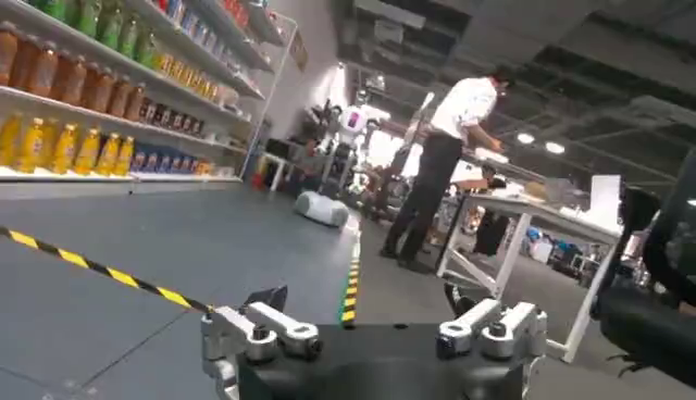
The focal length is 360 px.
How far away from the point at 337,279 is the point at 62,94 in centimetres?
167.9

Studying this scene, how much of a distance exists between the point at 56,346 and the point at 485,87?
3.075m

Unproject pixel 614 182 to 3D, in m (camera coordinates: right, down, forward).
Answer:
(1.621, -0.155, 2.200)

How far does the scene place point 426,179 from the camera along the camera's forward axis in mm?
3122

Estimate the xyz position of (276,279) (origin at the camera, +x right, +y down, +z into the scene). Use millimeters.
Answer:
(-370, 355, 1762)

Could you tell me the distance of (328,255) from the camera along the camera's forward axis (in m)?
2.688

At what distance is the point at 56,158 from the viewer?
1778 mm

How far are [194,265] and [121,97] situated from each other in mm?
1153

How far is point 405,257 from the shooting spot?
3244 mm

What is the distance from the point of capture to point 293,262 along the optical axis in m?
2.185

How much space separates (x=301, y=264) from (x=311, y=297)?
51.9 centimetres

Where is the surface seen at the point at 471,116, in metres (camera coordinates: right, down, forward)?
(0.983, -0.744, 2.966)

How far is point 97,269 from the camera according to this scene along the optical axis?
1.216 m

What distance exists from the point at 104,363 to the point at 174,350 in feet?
0.542

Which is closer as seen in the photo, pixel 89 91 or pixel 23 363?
pixel 23 363

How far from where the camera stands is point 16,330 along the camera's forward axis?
79.7cm

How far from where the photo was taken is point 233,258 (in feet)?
6.103

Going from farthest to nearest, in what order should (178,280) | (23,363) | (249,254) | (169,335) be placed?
1. (249,254)
2. (178,280)
3. (169,335)
4. (23,363)

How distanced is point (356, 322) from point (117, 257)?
991 millimetres

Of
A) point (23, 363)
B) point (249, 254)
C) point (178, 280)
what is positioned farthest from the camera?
point (249, 254)

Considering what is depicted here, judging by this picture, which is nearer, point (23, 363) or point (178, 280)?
point (23, 363)

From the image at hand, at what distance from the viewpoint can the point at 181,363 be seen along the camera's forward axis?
885 mm

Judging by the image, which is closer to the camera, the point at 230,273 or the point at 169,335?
the point at 169,335
